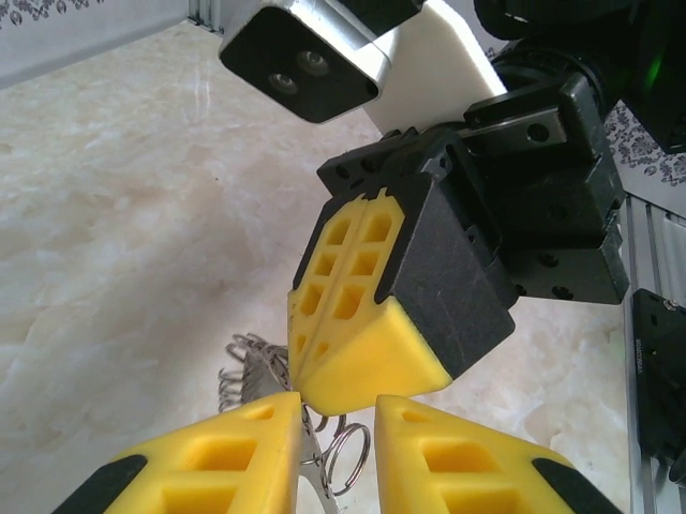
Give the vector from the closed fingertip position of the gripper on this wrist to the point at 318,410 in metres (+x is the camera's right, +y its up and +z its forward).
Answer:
(-0.006, -0.009, 0.027)

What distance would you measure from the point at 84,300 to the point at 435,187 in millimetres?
306

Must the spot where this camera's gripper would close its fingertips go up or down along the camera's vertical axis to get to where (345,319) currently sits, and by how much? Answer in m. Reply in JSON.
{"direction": "up", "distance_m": 0.017}

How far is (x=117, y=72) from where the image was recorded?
1.721 ft

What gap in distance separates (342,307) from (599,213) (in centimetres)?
7.6

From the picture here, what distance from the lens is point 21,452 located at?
0.249 m

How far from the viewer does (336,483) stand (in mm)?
278

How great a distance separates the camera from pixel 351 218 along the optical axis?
136 mm

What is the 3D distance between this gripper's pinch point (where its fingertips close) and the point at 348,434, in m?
0.217

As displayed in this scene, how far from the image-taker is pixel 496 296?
5.05 inches

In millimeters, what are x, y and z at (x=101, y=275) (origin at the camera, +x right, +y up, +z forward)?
(-189, -12, 337)

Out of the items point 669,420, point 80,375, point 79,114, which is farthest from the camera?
point 79,114

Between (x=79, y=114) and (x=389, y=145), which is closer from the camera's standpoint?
(x=389, y=145)

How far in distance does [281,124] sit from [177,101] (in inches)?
5.09

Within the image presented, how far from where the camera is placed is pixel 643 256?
523 millimetres

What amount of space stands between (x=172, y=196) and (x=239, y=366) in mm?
192

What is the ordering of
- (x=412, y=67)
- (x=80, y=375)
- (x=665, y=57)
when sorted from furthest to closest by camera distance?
1. (x=80, y=375)
2. (x=665, y=57)
3. (x=412, y=67)

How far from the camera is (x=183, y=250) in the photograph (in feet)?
1.220

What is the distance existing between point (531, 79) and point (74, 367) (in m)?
0.316

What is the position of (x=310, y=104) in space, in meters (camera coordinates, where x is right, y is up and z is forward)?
(-0.008, 0.052, 0.139)

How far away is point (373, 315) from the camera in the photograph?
107mm

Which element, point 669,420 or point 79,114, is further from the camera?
point 79,114

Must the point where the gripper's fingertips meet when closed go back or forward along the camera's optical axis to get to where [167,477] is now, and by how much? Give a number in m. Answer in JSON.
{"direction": "back", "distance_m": 0.035}

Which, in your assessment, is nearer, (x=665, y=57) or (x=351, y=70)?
(x=351, y=70)

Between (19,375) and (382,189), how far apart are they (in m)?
0.284

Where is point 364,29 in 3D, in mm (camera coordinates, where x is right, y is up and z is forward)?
(8, 63, 114)

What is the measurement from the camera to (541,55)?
0.160 metres
